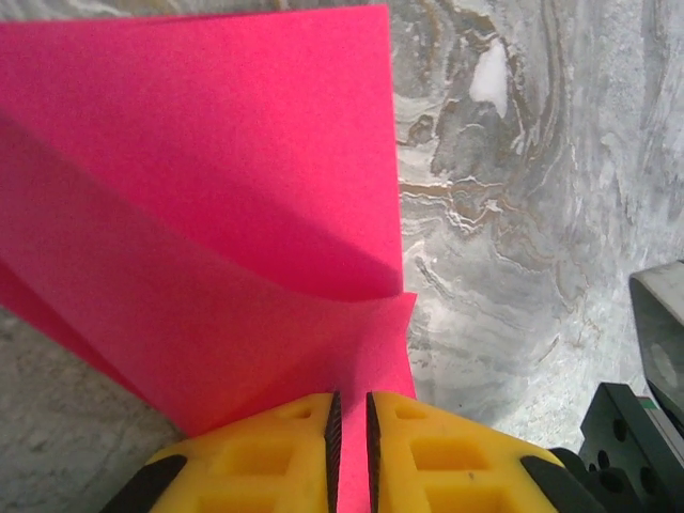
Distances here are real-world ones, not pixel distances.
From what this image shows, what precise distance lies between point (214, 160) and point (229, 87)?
0.011 meters

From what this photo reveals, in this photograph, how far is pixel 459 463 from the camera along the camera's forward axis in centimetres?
6.9

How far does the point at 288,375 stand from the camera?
0.082 metres

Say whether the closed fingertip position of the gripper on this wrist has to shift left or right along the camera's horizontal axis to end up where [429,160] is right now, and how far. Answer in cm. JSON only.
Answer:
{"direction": "right", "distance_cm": 1.9}

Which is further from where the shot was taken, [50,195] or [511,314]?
[511,314]

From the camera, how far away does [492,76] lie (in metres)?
0.113

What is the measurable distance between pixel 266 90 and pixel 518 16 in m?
0.089

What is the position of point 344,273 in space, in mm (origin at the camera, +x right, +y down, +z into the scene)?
(-1, 3, 87)

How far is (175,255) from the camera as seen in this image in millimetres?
61

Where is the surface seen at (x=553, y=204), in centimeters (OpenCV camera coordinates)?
(8.3, -2.1, 16.7)

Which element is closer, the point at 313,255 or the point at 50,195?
the point at 50,195

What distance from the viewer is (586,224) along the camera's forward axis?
0.206m

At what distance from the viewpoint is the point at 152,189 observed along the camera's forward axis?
57 millimetres

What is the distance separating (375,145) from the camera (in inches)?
3.33

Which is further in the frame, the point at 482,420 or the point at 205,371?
the point at 482,420

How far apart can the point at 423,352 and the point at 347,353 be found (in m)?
0.037

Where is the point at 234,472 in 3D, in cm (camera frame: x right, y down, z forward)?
(-1.7, 3.3, 6.5)

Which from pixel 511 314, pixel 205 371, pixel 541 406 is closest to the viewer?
pixel 205 371

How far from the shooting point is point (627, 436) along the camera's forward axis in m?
0.122

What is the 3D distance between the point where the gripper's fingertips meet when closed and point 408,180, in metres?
0.055

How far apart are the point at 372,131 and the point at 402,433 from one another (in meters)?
0.056

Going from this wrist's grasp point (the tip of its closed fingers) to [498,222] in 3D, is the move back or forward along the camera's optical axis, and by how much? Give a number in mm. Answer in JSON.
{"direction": "forward", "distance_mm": 43}

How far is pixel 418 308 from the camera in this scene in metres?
0.114

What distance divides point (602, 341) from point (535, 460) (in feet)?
0.932

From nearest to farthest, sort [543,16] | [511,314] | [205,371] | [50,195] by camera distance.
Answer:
[50,195], [205,371], [543,16], [511,314]

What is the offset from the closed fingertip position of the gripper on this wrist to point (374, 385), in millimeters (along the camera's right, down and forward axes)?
(5, -4, 9)

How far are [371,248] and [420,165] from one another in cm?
2.5
